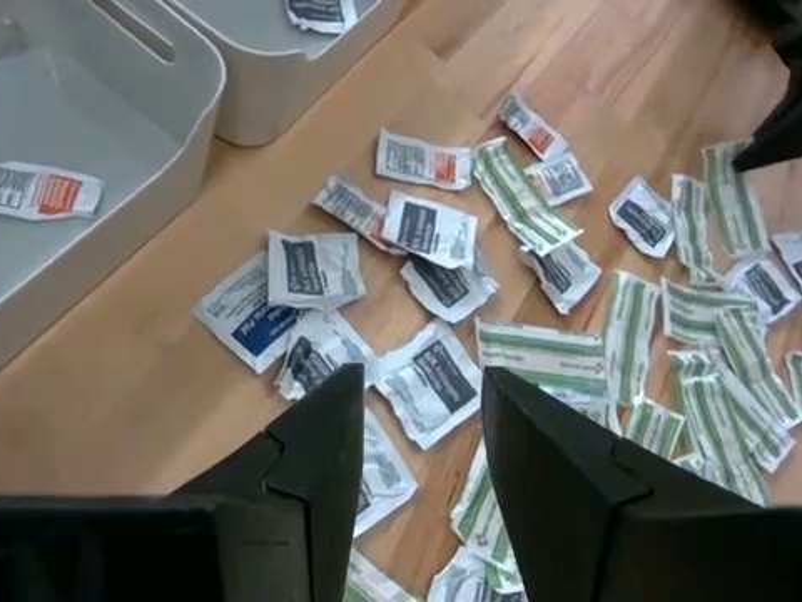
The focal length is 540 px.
### For someone looking through this camera's viewfinder, is the packet @ column 35, row 193 on their left or right?
left

### To crop away whatever lies beyond the white sachet @ column 314, row 261, on the side opposite the packet @ column 35, row 193, which edge of the image would you trim, left or right?
right

### Counting everything to the gripper's left as seen by the camera, is the narrow pale green-white strip sachet @ column 537, row 224 one of the things counted?
no

### To guard the narrow pale green-white strip sachet @ column 537, row 224 against a sideways collision with the white sachet @ column 314, row 261, on which side of the narrow pale green-white strip sachet @ column 537, row 224 should a bumper go, right or left?
left

